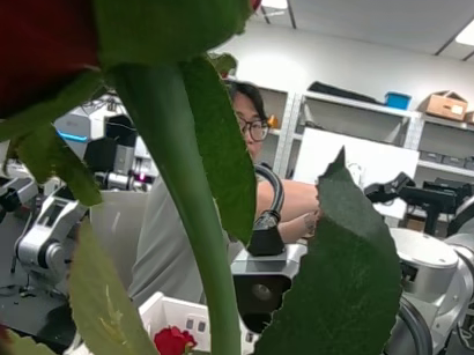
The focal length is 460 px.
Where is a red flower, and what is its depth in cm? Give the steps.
Pixel: (170, 345)
Endpoints: (162, 330), (182, 354)
Size in the image = √((182 − 162)² + (354 − 330)²) = 31 px
Real size ≈ 5.6 cm
Distance = focal length × real size / size in the image = 460 × 5.6 / 31 = 83.1 cm
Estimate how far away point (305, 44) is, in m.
5.468
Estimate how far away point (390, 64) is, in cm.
535.5
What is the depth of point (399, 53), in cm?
532.2
